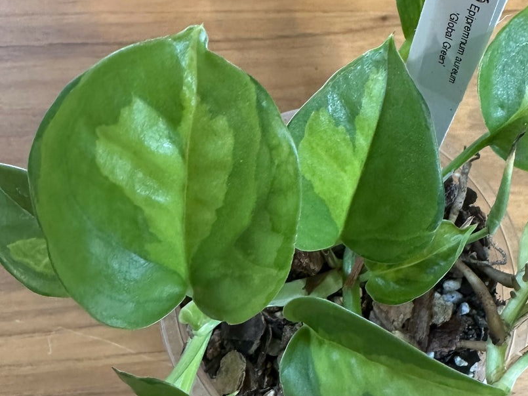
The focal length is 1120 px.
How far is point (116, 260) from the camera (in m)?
0.26
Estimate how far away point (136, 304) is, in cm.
26.9
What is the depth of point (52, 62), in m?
0.46
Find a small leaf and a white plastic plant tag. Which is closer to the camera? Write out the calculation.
Small leaf: at (165, 184), depth ~ 26.6 cm
White plastic plant tag: at (456, 27), depth ~ 31.3 cm
Comparison: 26.6 < 31.3
Closer to the camera: small leaf
